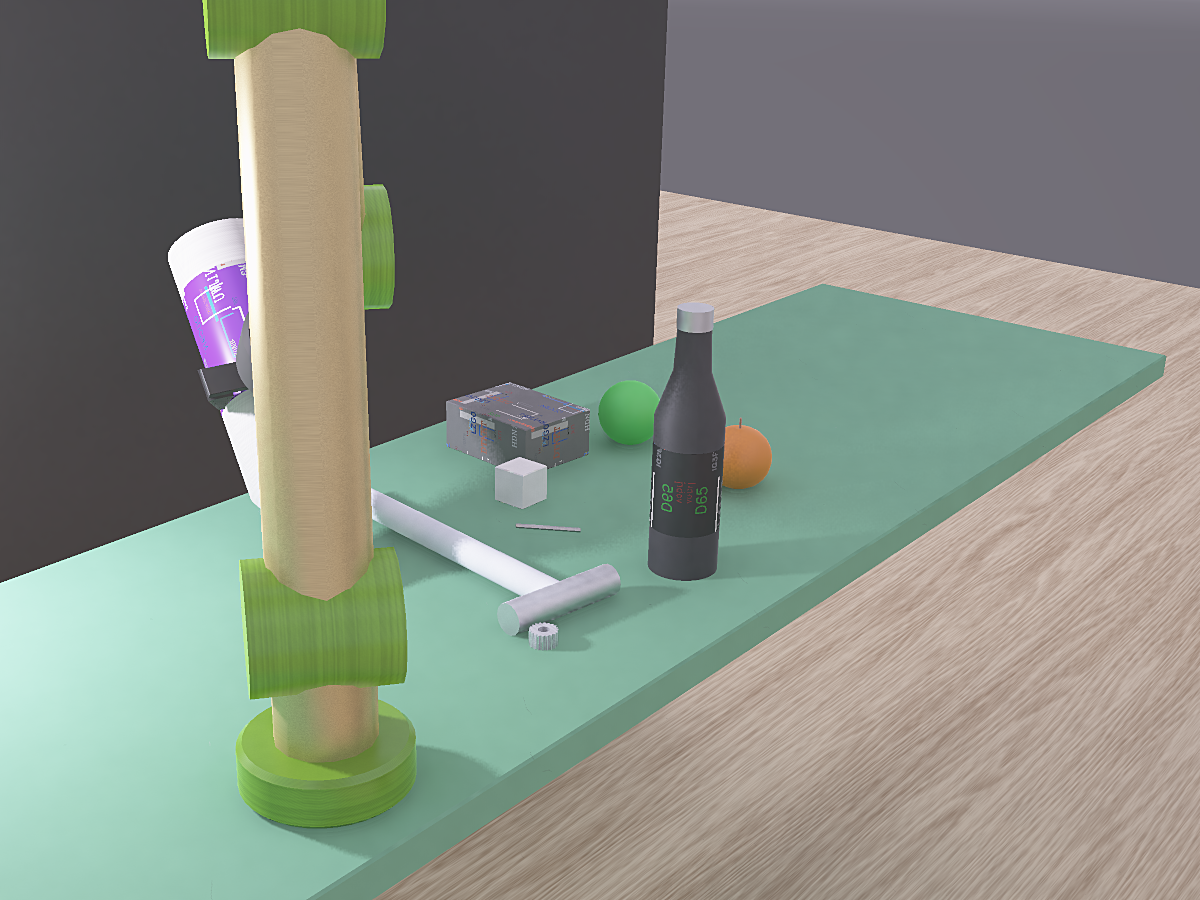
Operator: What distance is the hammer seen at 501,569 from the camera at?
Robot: Around 4.2 feet
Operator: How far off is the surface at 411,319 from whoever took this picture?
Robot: Around 6.6 feet
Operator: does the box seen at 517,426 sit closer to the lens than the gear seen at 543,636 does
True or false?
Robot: False
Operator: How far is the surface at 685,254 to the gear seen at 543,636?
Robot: Around 15.0 feet
